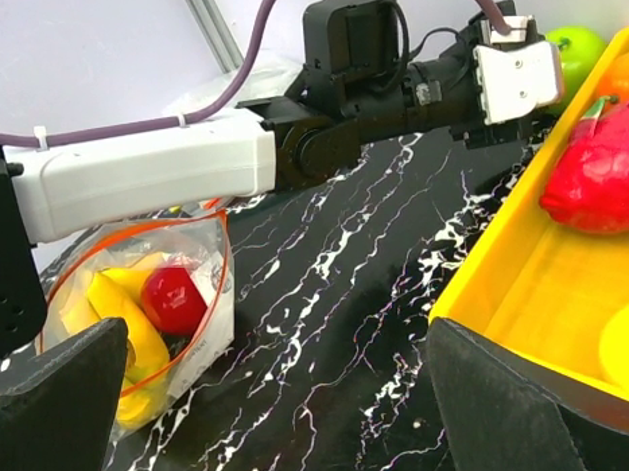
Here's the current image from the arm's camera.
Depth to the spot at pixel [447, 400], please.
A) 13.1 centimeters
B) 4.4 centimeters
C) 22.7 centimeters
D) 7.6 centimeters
A
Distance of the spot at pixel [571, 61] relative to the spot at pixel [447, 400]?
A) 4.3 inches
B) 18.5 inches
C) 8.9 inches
B
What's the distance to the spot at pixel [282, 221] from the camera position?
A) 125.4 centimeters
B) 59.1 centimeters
B
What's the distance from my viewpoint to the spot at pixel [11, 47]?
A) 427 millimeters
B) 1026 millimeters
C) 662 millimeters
C
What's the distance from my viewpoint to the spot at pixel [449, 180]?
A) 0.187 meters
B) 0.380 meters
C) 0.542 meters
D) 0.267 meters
C
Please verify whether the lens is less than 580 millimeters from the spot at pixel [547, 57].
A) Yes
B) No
A
